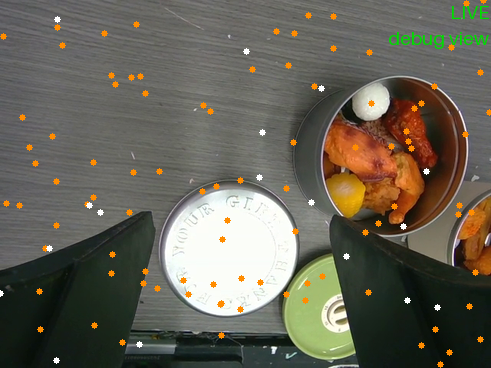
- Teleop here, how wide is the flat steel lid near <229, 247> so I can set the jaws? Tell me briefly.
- About 13.2 centimetres across.
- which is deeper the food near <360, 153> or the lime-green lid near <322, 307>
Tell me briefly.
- the lime-green lid
